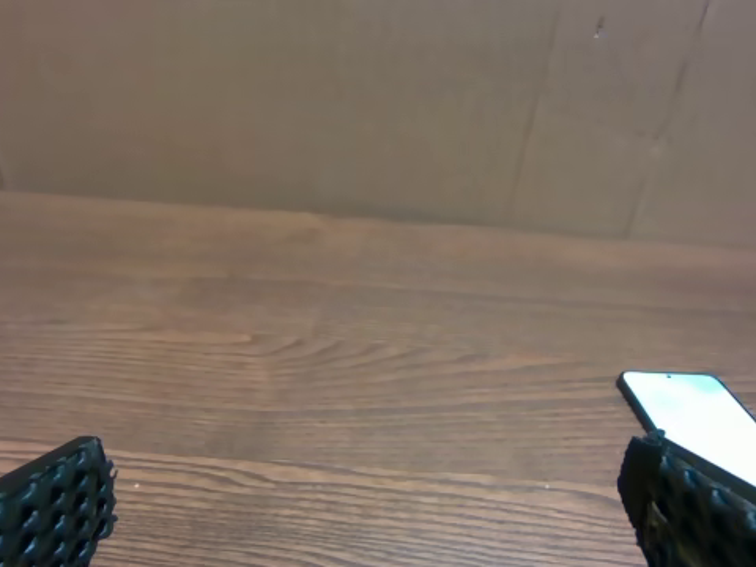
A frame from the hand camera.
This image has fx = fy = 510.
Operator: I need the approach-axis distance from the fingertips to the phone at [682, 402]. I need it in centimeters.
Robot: About 21.0 cm.
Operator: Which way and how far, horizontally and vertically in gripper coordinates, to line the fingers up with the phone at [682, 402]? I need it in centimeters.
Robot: 22.6 cm right, 15.6 cm down.
